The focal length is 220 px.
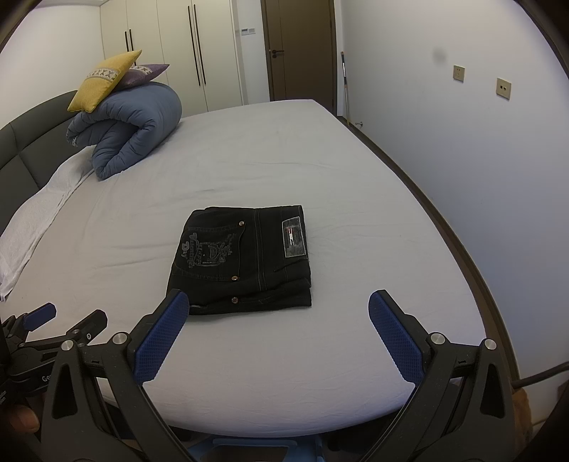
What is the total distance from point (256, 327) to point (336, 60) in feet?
10.00

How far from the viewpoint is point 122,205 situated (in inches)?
23.75

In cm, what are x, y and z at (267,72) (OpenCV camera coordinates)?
(-15.4, -201.1, 224.7)

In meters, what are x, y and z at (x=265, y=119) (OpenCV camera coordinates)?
(-0.073, -0.599, 1.065)

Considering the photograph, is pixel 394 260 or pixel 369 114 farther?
pixel 369 114

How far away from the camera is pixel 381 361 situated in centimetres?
25.0

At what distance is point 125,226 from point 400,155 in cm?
197.7

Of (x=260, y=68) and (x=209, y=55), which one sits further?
(x=260, y=68)

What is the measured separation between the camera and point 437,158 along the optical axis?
1.17m

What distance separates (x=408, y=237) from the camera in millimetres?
405

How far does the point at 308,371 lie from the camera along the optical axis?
0.841 ft

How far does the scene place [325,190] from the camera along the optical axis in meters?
0.54

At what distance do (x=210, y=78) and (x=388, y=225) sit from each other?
7.812 feet

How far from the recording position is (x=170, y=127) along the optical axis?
3.390ft

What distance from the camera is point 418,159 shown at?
139.6 centimetres

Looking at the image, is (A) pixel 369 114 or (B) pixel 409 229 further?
(A) pixel 369 114

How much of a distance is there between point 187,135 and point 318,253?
1003 mm

